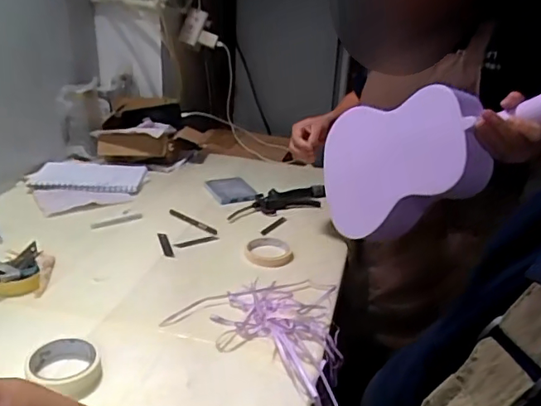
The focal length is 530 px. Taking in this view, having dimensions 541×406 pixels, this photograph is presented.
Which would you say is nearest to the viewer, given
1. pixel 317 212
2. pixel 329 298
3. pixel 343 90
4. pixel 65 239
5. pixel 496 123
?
pixel 496 123

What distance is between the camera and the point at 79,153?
51.18 inches

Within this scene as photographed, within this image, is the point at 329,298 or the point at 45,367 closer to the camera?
the point at 45,367

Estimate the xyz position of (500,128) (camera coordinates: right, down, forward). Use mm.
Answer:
(286, -92, 656)

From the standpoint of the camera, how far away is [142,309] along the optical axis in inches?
32.52

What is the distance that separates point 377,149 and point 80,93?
30.94 inches

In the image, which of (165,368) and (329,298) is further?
(329,298)

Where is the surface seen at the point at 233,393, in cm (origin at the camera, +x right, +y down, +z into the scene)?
(-4.7, 24.4, 68.1)

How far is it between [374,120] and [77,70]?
766 mm

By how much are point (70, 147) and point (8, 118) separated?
15.2cm

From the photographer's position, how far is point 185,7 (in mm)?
1247

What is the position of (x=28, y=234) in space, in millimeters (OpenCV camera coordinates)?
(-447, 59, 994)

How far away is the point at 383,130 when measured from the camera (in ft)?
2.54

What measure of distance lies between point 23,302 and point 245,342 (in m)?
0.35

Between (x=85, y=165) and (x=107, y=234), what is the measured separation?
31.6 centimetres

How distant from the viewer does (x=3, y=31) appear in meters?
1.08

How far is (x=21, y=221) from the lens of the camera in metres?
1.04

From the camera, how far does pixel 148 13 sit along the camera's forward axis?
1.23 metres

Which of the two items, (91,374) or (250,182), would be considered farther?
(250,182)

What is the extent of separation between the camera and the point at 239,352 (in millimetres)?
749

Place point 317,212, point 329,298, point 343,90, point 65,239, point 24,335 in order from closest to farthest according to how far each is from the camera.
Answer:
1. point 24,335
2. point 329,298
3. point 65,239
4. point 317,212
5. point 343,90

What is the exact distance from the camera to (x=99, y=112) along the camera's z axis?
4.297 ft

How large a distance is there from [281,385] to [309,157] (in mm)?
439
